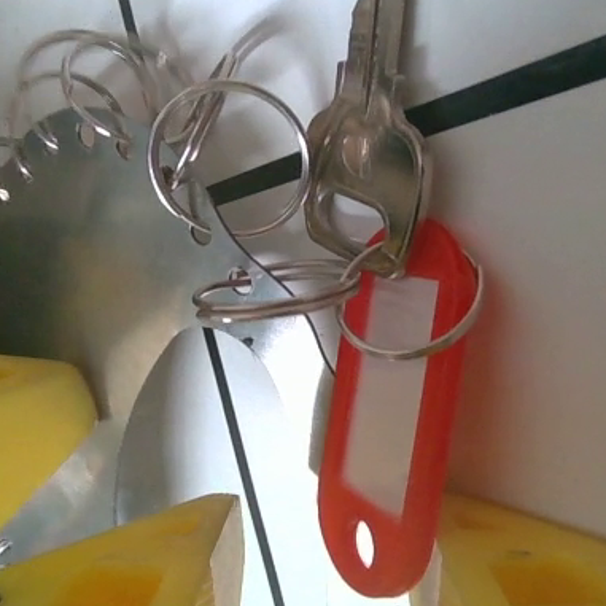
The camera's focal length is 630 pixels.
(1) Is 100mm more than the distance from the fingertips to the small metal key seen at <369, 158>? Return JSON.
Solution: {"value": true}
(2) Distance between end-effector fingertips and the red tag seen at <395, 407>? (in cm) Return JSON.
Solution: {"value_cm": 2.7}
